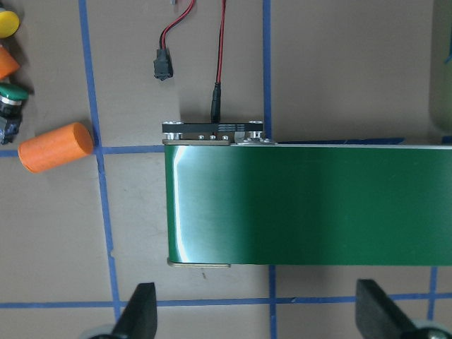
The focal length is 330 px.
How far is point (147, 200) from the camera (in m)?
0.475
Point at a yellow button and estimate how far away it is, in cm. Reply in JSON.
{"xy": [10, 21], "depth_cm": 41.7}
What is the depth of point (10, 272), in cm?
50.2
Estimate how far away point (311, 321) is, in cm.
50.5
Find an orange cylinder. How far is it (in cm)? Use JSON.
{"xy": [63, 145], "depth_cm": 42.1}
